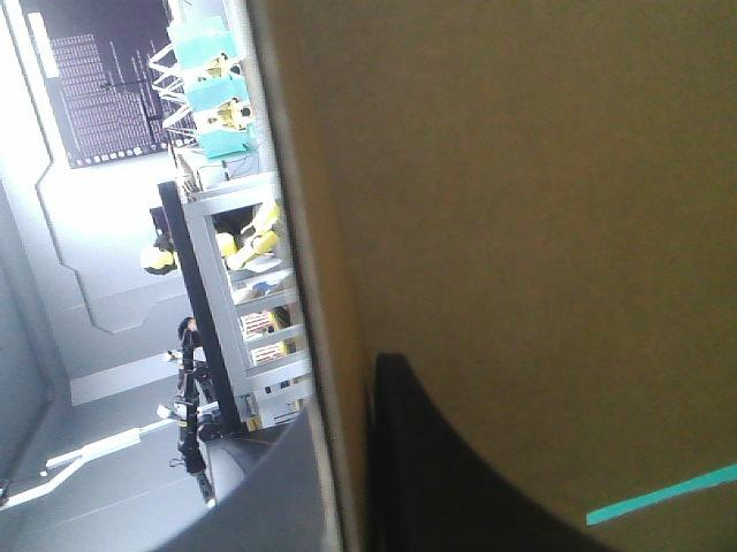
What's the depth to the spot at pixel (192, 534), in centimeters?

6.1 cm.

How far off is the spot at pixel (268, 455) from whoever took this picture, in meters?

0.080 m.

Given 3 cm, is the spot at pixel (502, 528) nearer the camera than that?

No.

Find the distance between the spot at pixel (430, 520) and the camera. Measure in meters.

0.063 m.

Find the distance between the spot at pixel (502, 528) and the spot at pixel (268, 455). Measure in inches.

1.3 in.

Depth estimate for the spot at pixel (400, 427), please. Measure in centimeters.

8.7 cm.

